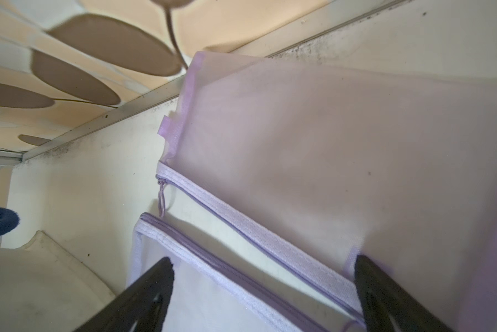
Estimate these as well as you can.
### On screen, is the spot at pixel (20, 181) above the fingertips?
Yes.

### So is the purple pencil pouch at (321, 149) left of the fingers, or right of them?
Right, that's it.

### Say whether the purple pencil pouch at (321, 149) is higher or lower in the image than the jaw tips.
In the image, the purple pencil pouch at (321, 149) appears higher than the jaw tips.

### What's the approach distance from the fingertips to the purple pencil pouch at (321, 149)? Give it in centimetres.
Roughly 4.4 cm.

